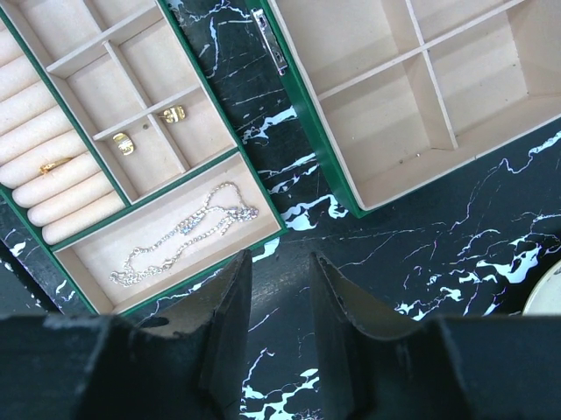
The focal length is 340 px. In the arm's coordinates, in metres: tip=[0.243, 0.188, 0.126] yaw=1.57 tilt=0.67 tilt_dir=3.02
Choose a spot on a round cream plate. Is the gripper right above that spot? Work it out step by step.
Round cream plate: pixel (544, 301)
Where the gripper would land: (268, 214)
Offset right in the image ≈ 0.243 m
Offset up in the image ≈ -0.091 m
Image right, in the arm's axes = (cos(yaw), sin(yaw)) = (cos(1.57), sin(1.57)) = (0.001, 1.000)
Image up, in the arm's axes = (-sin(yaw), cos(yaw)) = (-1.000, 0.001)
Move = offset right * image right + offset up * image up = 0.243 * (0.001, 1.000) + (-0.091) * (-1.000, 0.001) = (0.091, 0.243) m
Goal = tip + move = (0.243, 0.188) + (0.091, 0.243) = (0.334, 0.431) m
Length of the move = sqrt(0.091^2 + 0.243^2) = 0.259 m
Lined up (within 0.02 m)? 0.259 >= 0.02, so no
